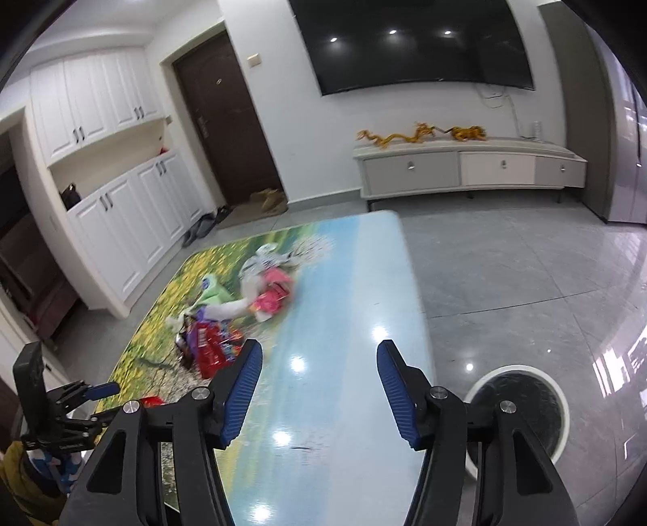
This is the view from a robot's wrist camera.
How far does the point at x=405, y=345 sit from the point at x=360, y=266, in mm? 174 millimeters
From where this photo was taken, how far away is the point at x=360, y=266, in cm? 41.2 centimeters
